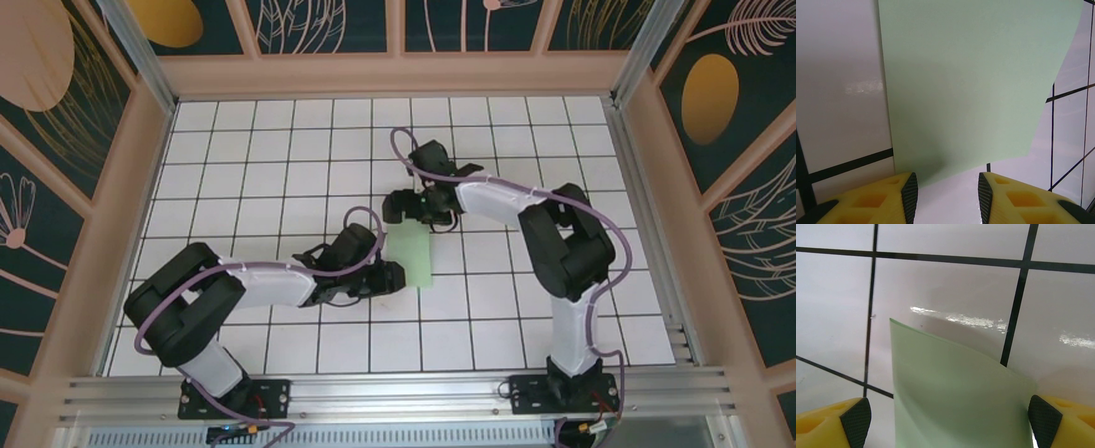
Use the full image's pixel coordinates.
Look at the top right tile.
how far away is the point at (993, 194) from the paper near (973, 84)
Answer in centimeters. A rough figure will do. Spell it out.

seven centimetres

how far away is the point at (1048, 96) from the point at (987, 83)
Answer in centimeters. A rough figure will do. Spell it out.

nine centimetres

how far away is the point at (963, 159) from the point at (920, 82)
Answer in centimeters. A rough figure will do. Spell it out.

six centimetres

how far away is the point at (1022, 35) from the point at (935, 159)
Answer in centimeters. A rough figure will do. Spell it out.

eleven centimetres

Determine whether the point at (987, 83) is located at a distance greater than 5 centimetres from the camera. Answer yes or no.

yes

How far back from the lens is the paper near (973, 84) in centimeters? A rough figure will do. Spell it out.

eleven centimetres

